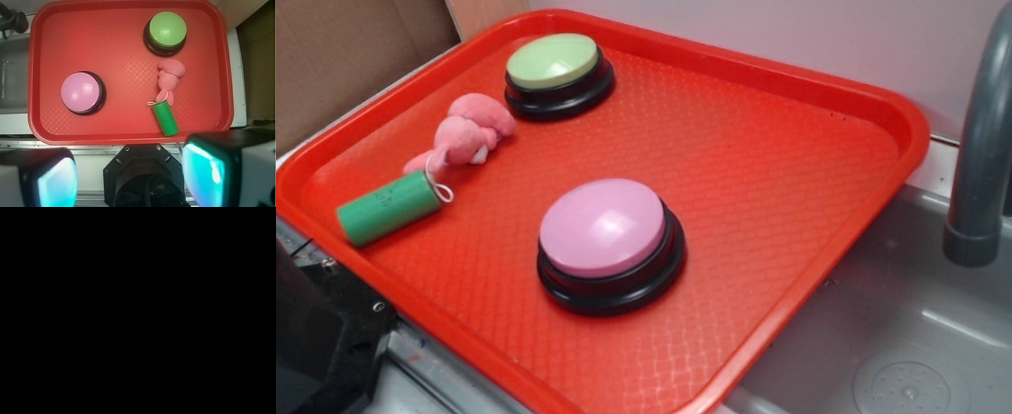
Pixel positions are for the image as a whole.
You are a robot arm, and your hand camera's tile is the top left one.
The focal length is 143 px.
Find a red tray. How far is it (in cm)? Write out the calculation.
Location: (86, 39)
Endpoints: (28, 72), (230, 72)
Size in pixels = 230 - 28 = 202 px
True size ≈ 40.7 cm
Distance from the camera = focal length * true size / size in pixels = 143 * 40.7 / 202 = 28.8 cm
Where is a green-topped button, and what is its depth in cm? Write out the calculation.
Location: (167, 30)
Endpoints: (148, 30), (186, 30)
Size in pixels = 186 - 148 = 38 px
True size ≈ 7.1 cm
Distance from the camera = focal length * true size / size in pixels = 143 * 7.1 / 38 = 26.7 cm
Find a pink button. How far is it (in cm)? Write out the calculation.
Location: (82, 91)
Endpoints: (83, 71), (83, 114)
Size in pixels = 114 - 71 = 43 px
True size ≈ 7.8 cm
Distance from the camera = focal length * true size / size in pixels = 143 * 7.8 / 43 = 25.9 cm
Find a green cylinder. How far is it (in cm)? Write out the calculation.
Location: (166, 118)
Endpoints: (159, 102), (175, 133)
Size in pixels = sqrt((175 - 159)^2 + (133 - 102)^2) = 35 px
True size ≈ 6.5 cm
Distance from the camera = focal length * true size / size in pixels = 143 * 6.5 / 35 = 26.6 cm
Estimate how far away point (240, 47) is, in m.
0.301
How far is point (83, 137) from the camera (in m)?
0.275
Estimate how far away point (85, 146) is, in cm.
28.0
